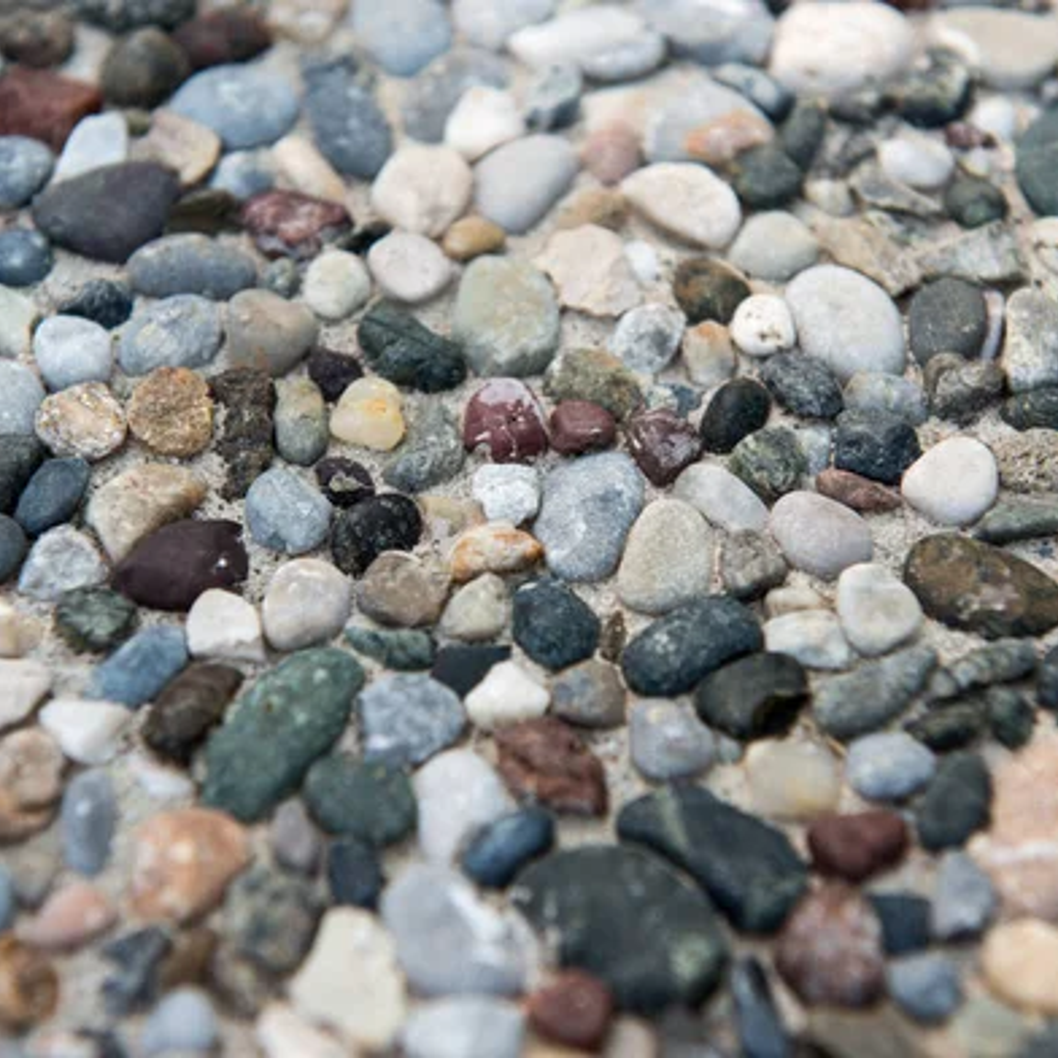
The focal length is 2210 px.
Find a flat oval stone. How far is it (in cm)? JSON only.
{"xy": [627, 924], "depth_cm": 35.8}
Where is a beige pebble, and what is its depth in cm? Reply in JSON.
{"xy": [1051, 975], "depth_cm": 35.0}
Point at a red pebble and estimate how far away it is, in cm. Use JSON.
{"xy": [41, 106], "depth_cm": 49.0}
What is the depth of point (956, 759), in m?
0.38
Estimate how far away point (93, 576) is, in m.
0.41
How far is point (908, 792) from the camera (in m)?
0.38
